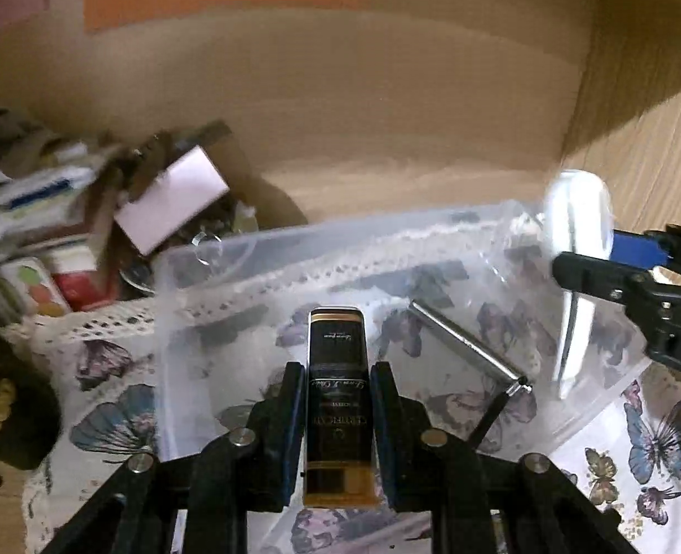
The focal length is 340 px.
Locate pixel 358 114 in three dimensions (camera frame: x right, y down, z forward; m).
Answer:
(0.016, -0.141, 0.272)

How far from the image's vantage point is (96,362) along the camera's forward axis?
0.174 m

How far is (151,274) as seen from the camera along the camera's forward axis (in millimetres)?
197

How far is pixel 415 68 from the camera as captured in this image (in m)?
0.256

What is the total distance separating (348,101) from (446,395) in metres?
0.238

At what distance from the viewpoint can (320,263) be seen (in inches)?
9.98

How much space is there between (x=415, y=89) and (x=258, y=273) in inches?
8.41

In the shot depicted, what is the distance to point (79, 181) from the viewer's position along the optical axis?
13.0cm

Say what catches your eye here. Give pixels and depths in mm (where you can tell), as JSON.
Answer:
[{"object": "metal rod", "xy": [467, 342], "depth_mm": 224}, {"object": "shaver", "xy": [577, 216], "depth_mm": 134}, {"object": "clear plastic bin", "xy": [207, 267]}]

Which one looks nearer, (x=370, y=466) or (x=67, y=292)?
(x=370, y=466)

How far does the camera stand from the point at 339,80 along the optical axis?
0.802 feet

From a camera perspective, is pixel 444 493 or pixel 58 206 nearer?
pixel 444 493

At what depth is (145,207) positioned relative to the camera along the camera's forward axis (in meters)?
0.182

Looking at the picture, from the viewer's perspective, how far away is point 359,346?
126 millimetres

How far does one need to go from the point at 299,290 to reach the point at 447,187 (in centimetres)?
21.9

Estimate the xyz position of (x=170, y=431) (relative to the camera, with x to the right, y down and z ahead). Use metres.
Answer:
(-0.060, 0.054, 0.100)

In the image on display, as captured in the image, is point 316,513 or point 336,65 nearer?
point 316,513

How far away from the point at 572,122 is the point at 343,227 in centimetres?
38.5
